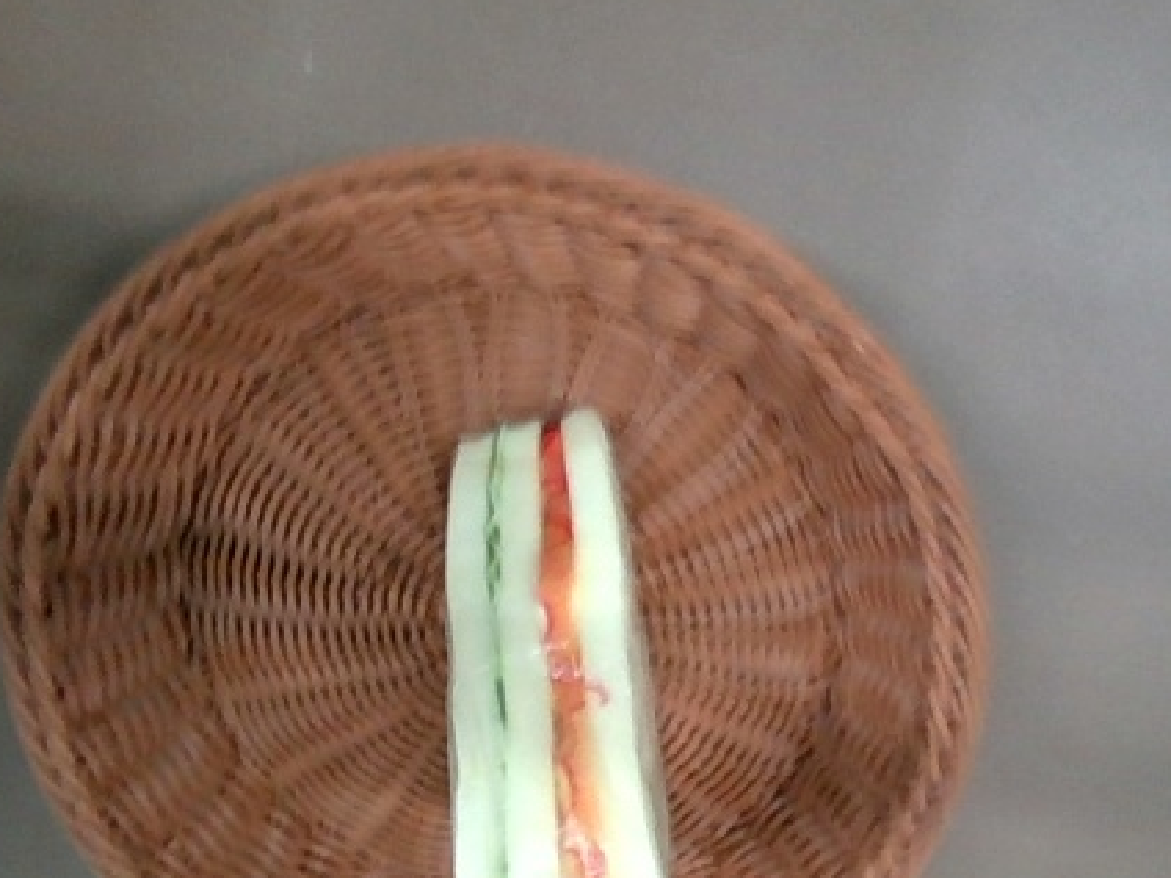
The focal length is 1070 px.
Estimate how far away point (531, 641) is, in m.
0.283
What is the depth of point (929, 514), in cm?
29.6
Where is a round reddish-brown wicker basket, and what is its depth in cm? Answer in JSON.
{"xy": [219, 570], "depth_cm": 35.0}
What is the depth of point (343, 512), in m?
0.341
